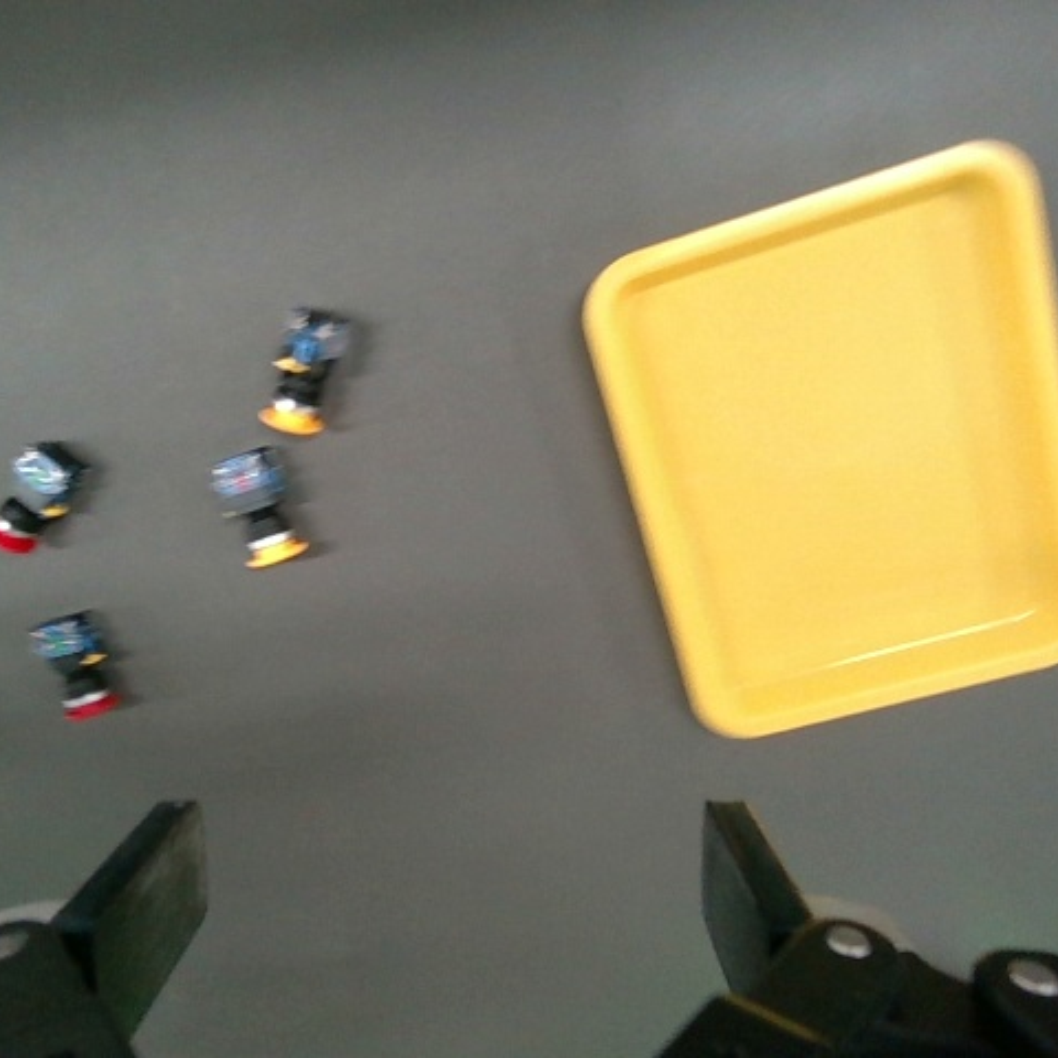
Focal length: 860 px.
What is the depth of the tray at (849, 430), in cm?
56.0
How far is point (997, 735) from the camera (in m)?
0.60
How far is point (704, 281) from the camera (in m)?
0.54
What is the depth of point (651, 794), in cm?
63.8
